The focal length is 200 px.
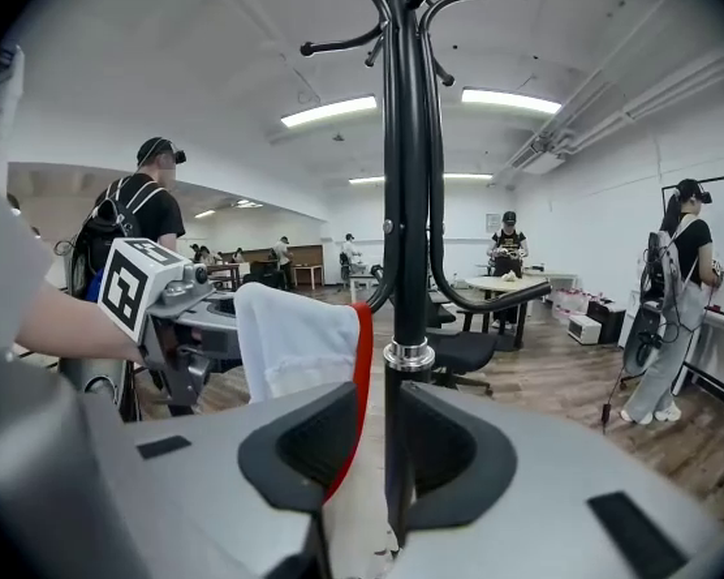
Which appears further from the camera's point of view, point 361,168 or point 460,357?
point 361,168

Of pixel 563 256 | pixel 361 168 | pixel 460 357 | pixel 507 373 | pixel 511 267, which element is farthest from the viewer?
pixel 361 168

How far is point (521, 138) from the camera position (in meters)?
2.509

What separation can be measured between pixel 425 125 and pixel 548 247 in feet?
15.926

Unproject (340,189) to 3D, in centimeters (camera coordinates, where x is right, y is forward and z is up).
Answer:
(-63.8, 525.3, 280.4)

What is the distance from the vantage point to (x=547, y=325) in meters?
2.233

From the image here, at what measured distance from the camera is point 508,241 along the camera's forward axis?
2175 millimetres

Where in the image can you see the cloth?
(297,341)

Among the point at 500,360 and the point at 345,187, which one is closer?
the point at 500,360

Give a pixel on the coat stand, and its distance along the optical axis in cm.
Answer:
(406, 218), 15.8 cm

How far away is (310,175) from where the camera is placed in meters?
4.778

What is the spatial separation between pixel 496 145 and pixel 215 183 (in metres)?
5.168

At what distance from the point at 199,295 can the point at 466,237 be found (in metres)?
5.768

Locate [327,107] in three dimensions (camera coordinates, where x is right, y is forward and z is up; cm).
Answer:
(-44.2, 180.9, 208.7)

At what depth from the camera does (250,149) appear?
9.838 feet

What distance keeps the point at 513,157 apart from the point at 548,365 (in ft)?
11.957

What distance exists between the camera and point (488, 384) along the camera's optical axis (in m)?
1.250

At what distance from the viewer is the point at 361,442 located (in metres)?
1.010

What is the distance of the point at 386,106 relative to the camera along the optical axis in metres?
0.141
